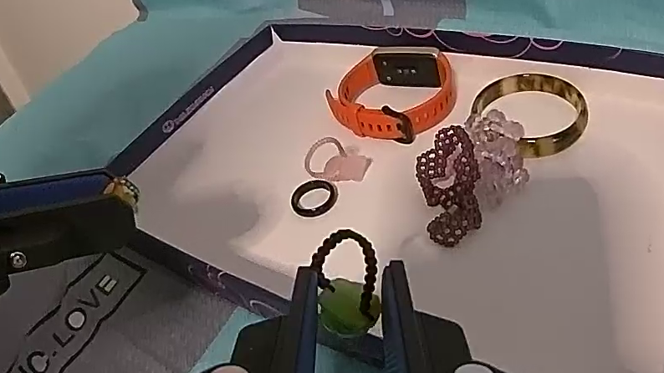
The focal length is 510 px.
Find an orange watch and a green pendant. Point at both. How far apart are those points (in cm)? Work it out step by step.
Orange watch: at (386, 65), depth ≈ 30.3 cm
Green pendant: at (340, 299), depth ≈ 12.7 cm
Offset across the image ≈ 9.4 cm
Depth offset = 30.3 − 12.7 = 17.6 cm
Total distance = √(offset across the image² + depth offset²) = √(9.4² + 17.6²) = 20.0 cm
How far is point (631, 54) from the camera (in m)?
0.232
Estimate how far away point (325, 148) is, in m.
0.283
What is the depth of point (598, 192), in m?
0.209
